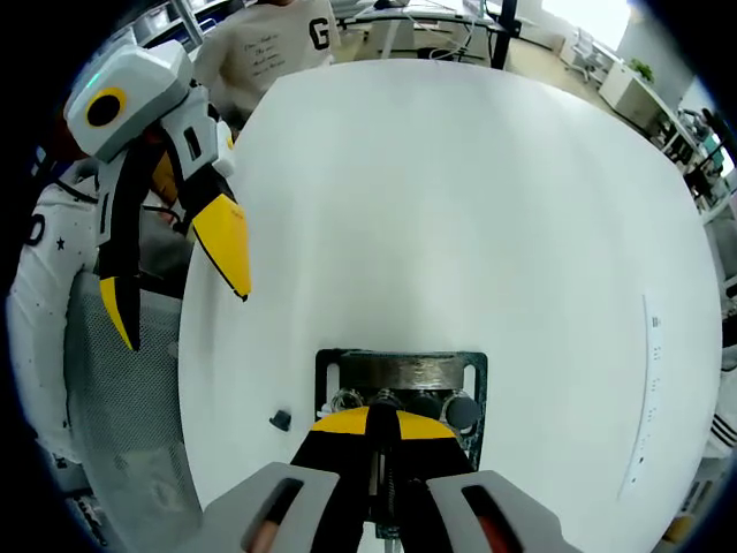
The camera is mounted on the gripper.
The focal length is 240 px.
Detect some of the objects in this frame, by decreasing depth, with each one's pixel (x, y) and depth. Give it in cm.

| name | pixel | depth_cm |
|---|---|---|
| black round cap | [282, 419] | 17.6 |
| black round cap | [425, 406] | 12.3 |
| black round cap | [462, 413] | 11.9 |

